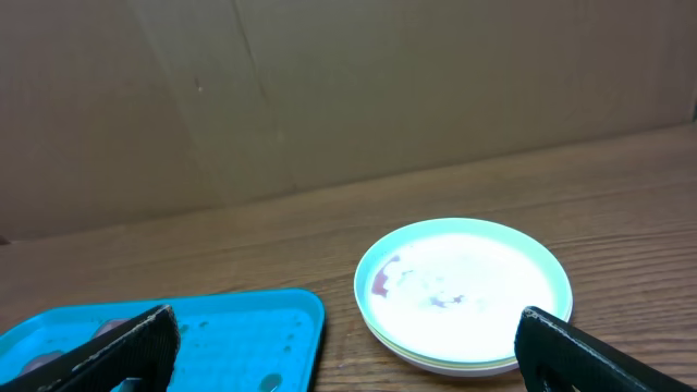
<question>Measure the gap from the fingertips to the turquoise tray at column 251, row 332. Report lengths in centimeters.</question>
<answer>29.7</answer>
